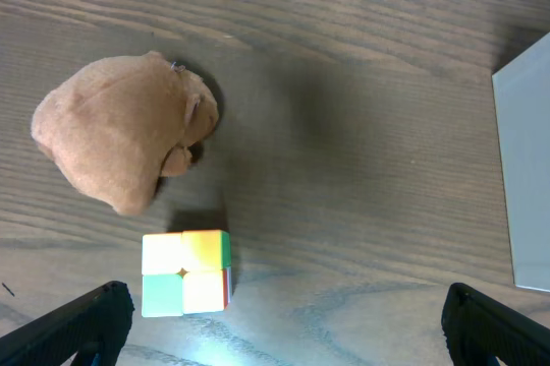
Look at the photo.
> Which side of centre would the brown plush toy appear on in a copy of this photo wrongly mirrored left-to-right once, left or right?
right
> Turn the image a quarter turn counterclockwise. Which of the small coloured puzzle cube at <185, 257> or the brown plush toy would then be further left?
the brown plush toy
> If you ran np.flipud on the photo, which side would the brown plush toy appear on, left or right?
left
